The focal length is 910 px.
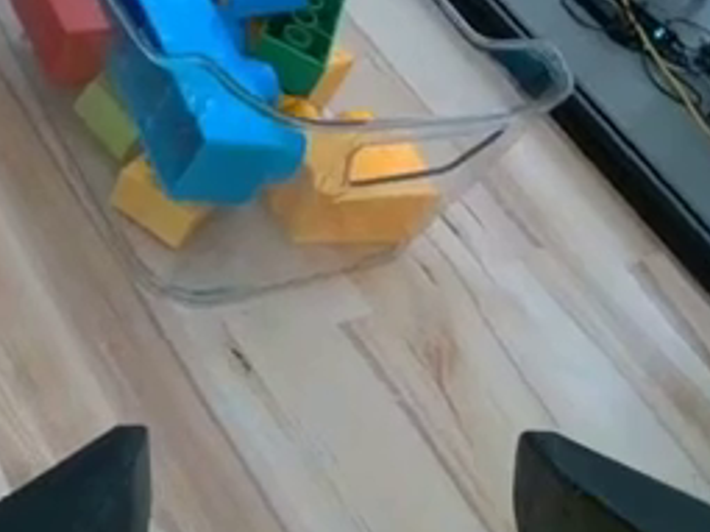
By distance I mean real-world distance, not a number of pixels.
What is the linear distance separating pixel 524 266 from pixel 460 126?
16.0 cm

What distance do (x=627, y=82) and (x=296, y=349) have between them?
8.835 ft

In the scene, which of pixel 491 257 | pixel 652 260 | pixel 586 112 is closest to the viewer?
pixel 491 257

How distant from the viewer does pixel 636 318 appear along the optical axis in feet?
1.589

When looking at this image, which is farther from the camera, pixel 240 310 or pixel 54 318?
pixel 240 310

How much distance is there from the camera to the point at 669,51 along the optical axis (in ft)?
10.122

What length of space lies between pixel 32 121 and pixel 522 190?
265 millimetres

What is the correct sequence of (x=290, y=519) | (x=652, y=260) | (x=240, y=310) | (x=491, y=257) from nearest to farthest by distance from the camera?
(x=290, y=519) < (x=240, y=310) < (x=491, y=257) < (x=652, y=260)

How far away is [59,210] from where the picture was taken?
0.345 m

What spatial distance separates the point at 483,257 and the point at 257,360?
153 millimetres

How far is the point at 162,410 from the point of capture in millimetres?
311

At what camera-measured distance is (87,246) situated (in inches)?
13.43

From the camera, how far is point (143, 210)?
1.154 ft

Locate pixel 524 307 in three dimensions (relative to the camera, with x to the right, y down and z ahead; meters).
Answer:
(0.080, 0.020, 0.446)

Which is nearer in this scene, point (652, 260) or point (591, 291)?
point (591, 291)

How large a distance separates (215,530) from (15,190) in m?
0.152

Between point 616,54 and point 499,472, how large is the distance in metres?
2.774

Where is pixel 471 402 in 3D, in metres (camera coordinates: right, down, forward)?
(0.048, 0.058, 0.389)

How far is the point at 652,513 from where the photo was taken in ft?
0.275

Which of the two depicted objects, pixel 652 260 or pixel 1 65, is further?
pixel 652 260

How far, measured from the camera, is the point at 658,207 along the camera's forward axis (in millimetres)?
546

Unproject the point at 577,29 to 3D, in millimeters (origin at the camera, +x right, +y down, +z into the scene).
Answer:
(676, -727, 2933)

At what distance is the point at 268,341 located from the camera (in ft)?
1.167
